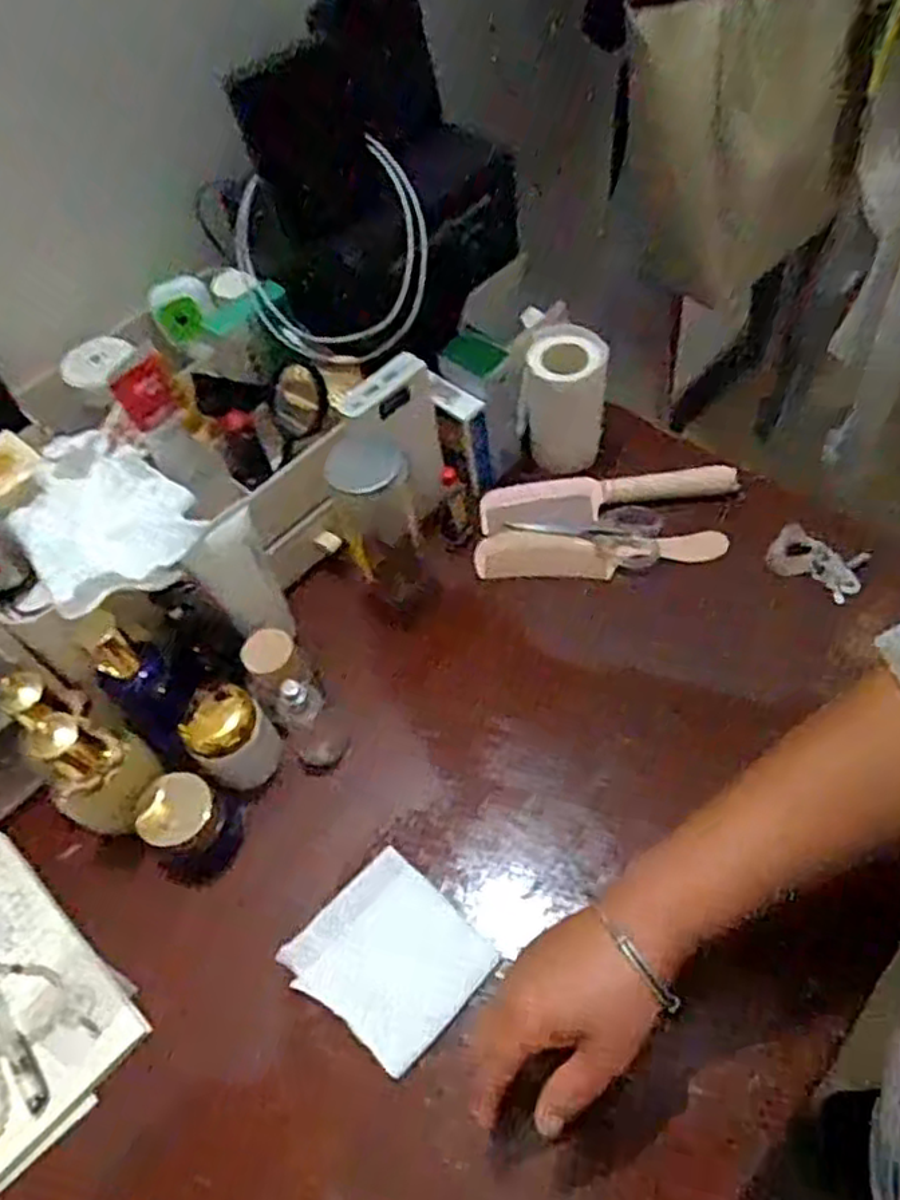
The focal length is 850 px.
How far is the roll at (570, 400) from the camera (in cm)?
74.6
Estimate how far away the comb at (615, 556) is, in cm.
72.4
